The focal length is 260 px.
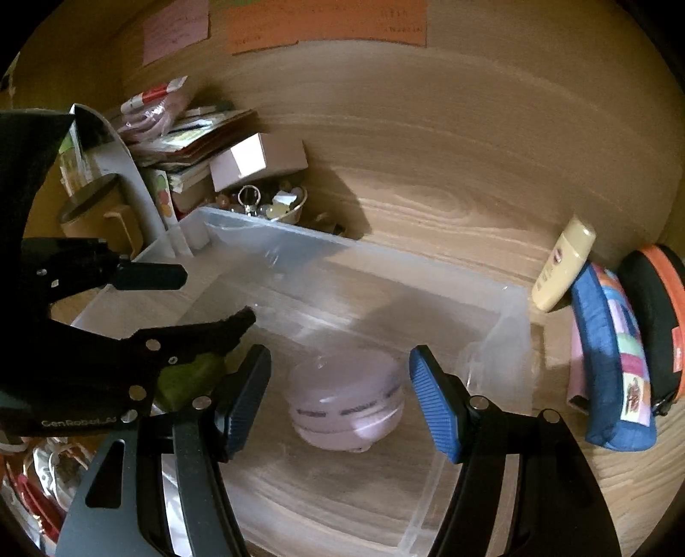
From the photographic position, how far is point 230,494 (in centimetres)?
11.5

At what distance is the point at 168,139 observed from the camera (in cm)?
18.4

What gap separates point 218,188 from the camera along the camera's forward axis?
23.0 cm

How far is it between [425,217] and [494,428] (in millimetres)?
233

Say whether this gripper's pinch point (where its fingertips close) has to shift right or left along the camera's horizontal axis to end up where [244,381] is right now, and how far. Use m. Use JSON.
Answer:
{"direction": "left", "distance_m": 0.035}

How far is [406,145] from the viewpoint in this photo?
0.215m

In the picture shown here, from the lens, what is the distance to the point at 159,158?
0.615ft

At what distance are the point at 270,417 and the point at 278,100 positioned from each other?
0.946ft

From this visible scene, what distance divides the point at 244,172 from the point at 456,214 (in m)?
0.207

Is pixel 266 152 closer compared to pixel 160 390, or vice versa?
pixel 160 390

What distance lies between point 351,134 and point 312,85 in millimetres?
65

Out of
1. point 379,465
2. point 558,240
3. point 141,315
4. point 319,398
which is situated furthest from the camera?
point 141,315

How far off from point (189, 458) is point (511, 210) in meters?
0.289

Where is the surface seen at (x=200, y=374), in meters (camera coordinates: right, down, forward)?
(-0.085, 0.055, 0.140)

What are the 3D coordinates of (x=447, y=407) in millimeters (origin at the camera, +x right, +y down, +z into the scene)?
(34, 39, 72)

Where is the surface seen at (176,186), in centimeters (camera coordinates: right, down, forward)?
(-15.7, -9.5, 20.8)

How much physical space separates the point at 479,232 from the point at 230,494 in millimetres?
309

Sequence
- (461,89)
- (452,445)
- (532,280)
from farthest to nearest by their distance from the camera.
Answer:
(532,280)
(461,89)
(452,445)

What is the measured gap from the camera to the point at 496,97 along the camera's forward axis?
0.492 feet

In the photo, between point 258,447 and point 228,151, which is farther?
point 228,151

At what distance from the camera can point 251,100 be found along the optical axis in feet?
0.750

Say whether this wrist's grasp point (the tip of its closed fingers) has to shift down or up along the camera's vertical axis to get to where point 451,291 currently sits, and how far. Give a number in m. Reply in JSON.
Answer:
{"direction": "up", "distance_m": 0.032}

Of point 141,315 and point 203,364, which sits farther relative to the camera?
point 141,315

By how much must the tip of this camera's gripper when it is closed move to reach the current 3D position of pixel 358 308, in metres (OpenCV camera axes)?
(0.015, -0.018, 0.077)

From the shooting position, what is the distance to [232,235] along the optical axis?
209 millimetres

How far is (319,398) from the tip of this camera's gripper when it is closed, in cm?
3.0

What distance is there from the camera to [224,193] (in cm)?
23.4
